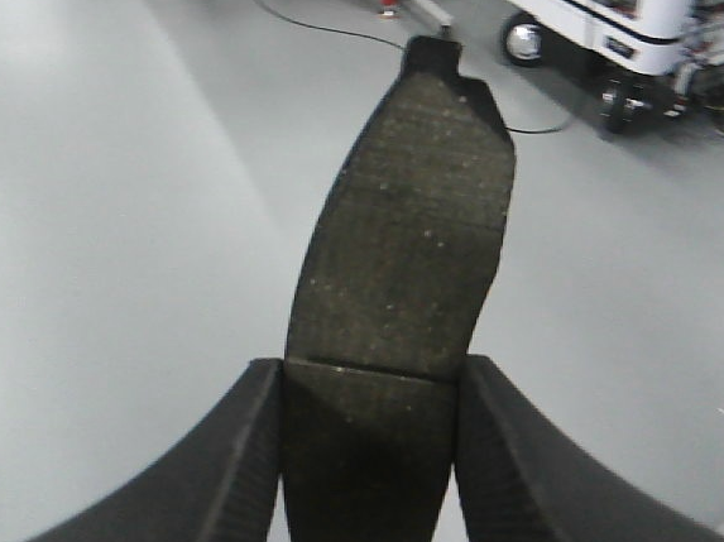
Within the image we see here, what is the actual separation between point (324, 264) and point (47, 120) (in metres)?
2.227

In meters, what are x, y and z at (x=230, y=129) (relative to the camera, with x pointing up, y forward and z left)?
(0.459, 2.013, 0.425)

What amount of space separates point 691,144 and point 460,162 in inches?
81.19

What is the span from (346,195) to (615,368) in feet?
4.392

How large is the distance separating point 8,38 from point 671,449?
105.07 inches

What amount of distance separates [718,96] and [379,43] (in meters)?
1.209

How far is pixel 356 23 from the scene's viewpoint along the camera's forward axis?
101.22 inches

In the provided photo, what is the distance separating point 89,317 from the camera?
1464 mm

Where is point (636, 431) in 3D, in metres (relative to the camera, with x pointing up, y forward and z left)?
(-0.311, 1.226, -0.531)

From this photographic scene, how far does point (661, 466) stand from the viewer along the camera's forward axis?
1.175 metres

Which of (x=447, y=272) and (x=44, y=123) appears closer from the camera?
(x=447, y=272)

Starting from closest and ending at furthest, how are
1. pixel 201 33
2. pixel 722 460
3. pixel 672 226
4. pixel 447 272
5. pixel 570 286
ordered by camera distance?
1. pixel 447 272
2. pixel 722 460
3. pixel 570 286
4. pixel 672 226
5. pixel 201 33

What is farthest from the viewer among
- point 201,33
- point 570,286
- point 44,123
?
point 201,33

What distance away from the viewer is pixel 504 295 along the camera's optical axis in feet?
4.883

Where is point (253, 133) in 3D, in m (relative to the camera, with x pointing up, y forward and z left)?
(0.443, 1.995, 0.348)

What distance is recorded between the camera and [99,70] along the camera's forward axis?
2.283 m

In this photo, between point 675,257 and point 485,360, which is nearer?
point 485,360

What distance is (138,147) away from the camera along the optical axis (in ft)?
6.363

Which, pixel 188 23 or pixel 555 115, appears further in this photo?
pixel 188 23

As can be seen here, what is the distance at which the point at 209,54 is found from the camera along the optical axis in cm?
237.3

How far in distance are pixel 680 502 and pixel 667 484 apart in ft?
0.111

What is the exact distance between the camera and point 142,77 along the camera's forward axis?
2246mm

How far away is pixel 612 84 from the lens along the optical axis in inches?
74.83
